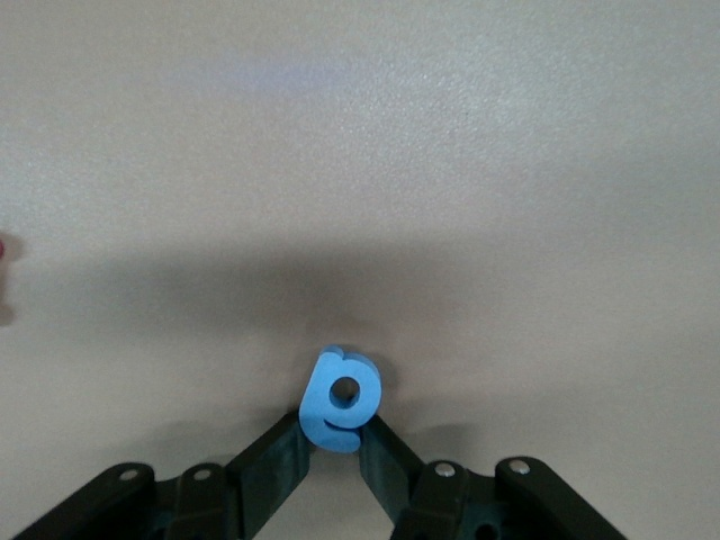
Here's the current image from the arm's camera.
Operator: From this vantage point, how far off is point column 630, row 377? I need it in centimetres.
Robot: approximately 14.2 centimetres
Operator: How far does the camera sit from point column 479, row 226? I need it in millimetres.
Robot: approximately 134 millimetres
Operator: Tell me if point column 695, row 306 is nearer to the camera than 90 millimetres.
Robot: no
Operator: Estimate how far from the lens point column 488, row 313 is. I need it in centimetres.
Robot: approximately 13.9 centimetres
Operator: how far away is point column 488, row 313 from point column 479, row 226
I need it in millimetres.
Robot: approximately 28 millimetres
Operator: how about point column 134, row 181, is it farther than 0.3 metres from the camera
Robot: no
